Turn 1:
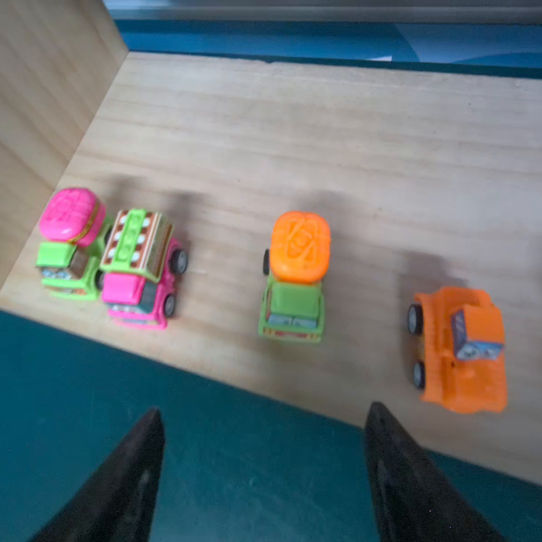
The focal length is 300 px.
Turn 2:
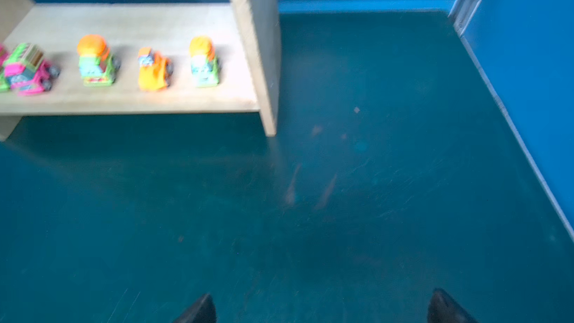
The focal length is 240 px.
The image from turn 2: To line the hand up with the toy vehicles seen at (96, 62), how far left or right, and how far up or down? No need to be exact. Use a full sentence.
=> The lateral and vertical move bringing the gripper in line with the toy vehicles seen at (96, 62) is 10 inches left and 3 inches up.
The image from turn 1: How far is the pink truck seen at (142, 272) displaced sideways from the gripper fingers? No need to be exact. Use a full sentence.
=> Measured sideways from the fingers, the position of the pink truck seen at (142, 272) is 2 inches left.
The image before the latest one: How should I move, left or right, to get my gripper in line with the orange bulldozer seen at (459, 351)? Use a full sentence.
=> The orange bulldozer seen at (459, 351) lies to the gripper's right.
